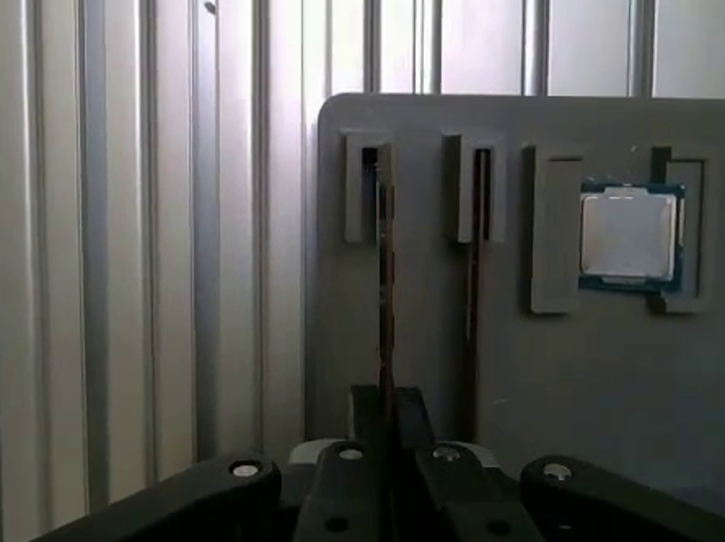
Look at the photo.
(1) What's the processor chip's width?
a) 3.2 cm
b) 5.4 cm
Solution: a
